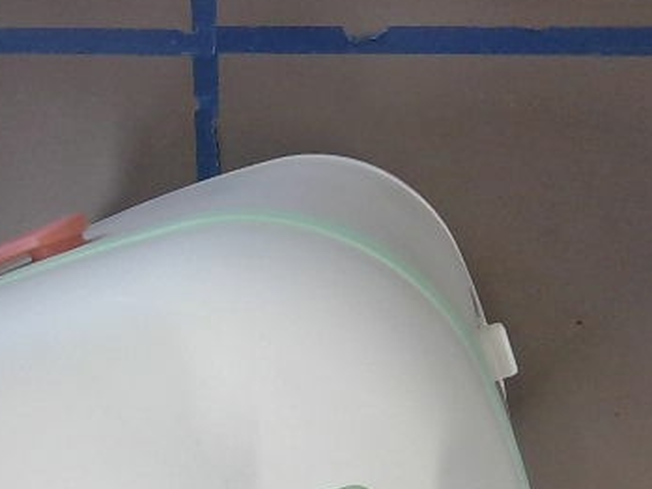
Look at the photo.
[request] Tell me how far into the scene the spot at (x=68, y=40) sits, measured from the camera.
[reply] 13.7 in
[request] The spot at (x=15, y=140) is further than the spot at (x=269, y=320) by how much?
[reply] 7.3 in
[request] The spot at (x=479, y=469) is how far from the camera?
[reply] 7.3 in
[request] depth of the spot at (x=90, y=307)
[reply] 7.3 in
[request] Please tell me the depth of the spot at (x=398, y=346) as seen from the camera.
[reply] 7.2 in
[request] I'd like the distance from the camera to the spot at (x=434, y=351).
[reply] 7.3 in
